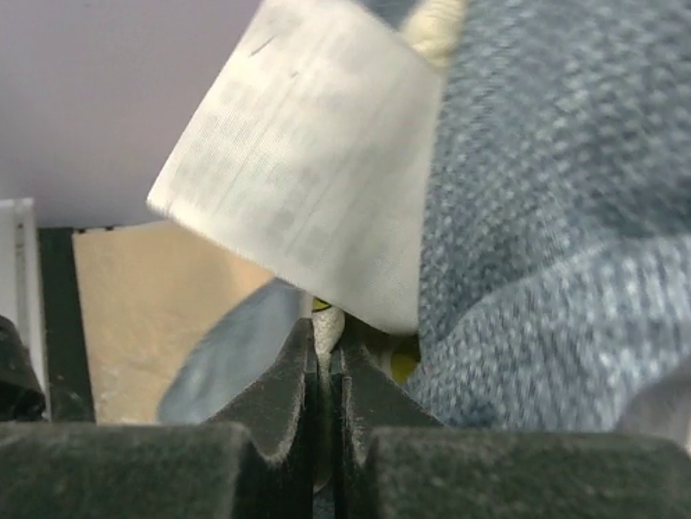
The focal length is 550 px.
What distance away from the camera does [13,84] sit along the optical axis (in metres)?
0.495

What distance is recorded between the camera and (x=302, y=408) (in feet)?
0.283

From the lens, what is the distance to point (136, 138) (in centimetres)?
58.5

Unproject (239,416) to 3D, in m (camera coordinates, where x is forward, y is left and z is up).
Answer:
(0.082, 0.016, -0.024)

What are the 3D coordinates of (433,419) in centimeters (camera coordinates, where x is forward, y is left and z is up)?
(8.3, -1.3, -2.4)

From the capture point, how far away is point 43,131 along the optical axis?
0.539m

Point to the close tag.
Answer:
(292, 162)

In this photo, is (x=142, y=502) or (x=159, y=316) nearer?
(x=142, y=502)

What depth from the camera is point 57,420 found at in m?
0.454

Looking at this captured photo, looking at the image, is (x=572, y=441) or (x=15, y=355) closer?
(x=572, y=441)

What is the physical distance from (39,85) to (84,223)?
0.577ft

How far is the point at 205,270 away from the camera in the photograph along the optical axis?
603 millimetres

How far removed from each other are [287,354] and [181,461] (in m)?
0.083

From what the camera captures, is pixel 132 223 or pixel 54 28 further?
pixel 132 223

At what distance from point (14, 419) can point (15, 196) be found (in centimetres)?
33.3

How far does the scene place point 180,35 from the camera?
0.522m

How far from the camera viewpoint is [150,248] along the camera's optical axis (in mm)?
607

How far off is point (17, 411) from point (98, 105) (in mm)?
326
